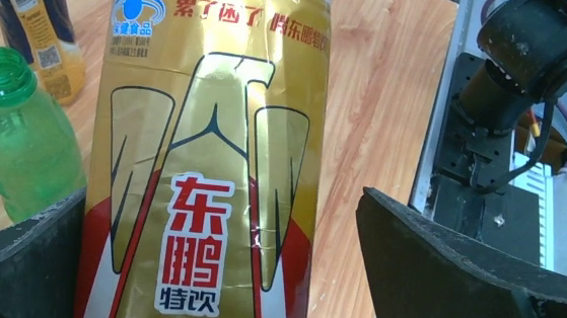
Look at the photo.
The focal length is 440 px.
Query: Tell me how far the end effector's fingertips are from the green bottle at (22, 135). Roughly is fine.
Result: 15 cm
